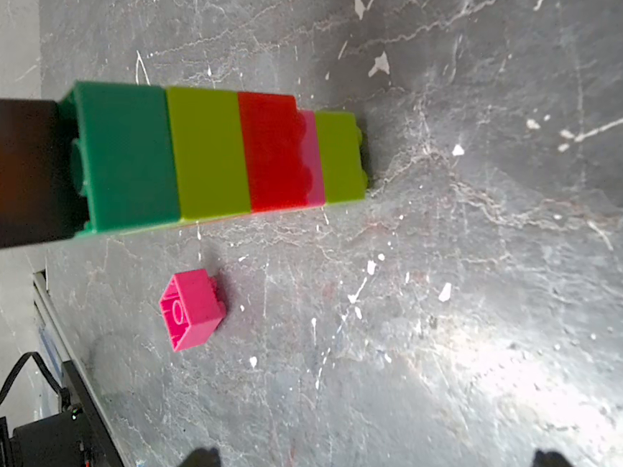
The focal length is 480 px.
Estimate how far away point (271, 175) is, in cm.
14.3
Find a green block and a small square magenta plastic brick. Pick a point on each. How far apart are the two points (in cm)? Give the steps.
Green block: at (202, 112), depth ≈ 12.8 cm
Small square magenta plastic brick: at (193, 310), depth ≈ 26.8 cm
Offset across the image ≈ 9.8 cm
Depth offset = 26.8 - 12.8 = 14.0 cm
Straight-line distance = √(offset across the image² + depth offset²) = √(9.8² + 14.0²) = 17.1 cm
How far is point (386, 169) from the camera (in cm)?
18.1
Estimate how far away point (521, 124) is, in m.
0.141
